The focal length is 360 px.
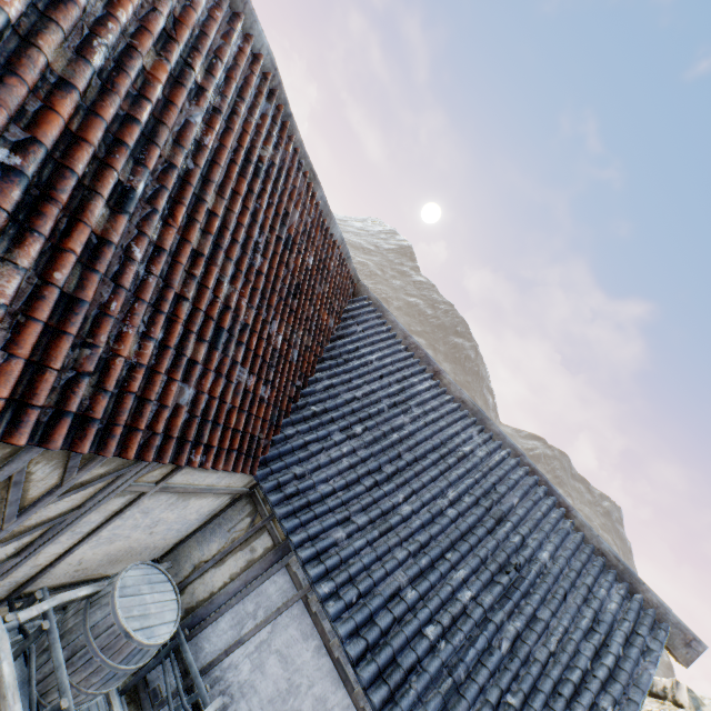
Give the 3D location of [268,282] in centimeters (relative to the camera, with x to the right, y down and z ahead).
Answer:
(-106, -88, 432)

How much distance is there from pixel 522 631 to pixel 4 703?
486 cm

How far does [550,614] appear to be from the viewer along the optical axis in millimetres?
4332

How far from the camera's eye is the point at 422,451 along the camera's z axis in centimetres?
540

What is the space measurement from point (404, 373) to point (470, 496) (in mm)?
2290

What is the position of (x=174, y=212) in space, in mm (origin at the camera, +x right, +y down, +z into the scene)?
(-1458, -1153, 2871)

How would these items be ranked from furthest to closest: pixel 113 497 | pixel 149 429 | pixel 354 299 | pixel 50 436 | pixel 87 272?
pixel 354 299, pixel 113 497, pixel 149 429, pixel 87 272, pixel 50 436

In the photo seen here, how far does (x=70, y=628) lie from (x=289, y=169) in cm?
576

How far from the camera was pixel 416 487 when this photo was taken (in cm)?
495

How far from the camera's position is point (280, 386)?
481 centimetres

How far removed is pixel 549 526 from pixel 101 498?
558cm

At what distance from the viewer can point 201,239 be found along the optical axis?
10.5 ft

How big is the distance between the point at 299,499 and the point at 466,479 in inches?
101

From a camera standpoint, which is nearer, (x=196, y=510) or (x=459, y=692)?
(x=459, y=692)

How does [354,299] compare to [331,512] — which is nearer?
[331,512]

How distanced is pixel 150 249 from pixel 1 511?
214 centimetres

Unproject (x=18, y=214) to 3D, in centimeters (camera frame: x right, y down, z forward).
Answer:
(-180, -75, 190)

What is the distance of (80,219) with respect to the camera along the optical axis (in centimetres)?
218

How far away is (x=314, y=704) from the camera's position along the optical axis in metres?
4.11

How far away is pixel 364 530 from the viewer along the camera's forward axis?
14.3 feet

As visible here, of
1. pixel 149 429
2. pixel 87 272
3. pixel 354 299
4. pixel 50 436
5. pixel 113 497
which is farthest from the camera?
pixel 354 299

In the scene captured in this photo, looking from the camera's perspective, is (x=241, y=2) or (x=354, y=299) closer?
(x=241, y=2)

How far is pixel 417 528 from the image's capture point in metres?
4.56
